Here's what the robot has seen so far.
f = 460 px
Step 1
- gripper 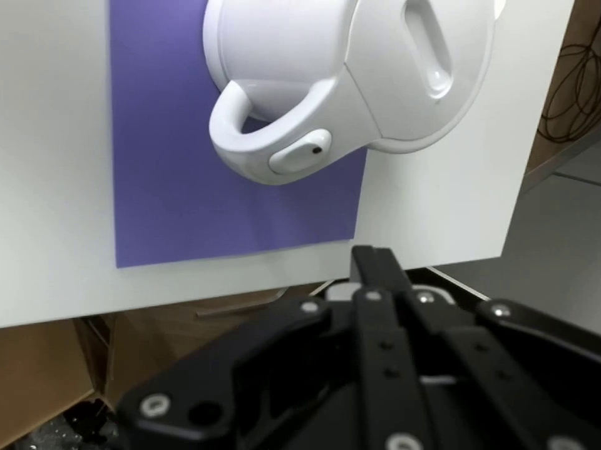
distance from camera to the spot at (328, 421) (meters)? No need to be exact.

approx. 0.08m

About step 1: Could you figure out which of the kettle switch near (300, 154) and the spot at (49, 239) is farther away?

the spot at (49, 239)

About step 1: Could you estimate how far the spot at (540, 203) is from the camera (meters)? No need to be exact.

approx. 1.69m

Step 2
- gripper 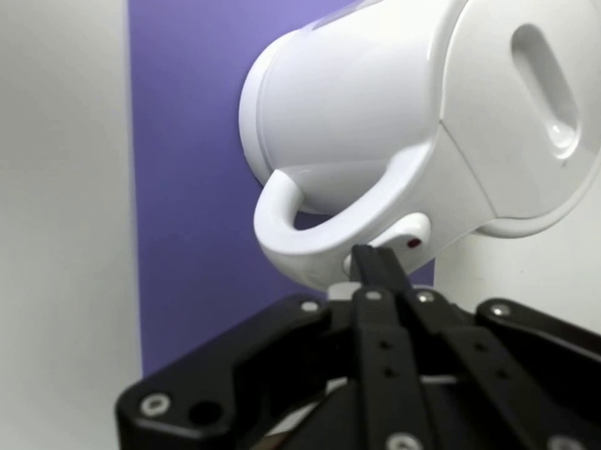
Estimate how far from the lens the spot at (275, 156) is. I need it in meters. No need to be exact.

approx. 0.29m

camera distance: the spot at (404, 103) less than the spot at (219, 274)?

yes

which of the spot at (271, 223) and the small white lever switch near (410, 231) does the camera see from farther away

the spot at (271, 223)

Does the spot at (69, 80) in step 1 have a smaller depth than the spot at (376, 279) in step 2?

no

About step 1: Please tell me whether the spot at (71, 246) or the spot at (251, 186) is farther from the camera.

the spot at (251, 186)

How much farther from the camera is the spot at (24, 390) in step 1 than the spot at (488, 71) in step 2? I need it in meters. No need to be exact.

0.54m

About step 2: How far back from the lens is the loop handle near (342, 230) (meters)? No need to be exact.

approx. 0.18m

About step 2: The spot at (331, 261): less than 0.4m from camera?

yes

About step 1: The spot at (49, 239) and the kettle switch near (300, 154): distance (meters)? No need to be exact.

approx. 0.23m

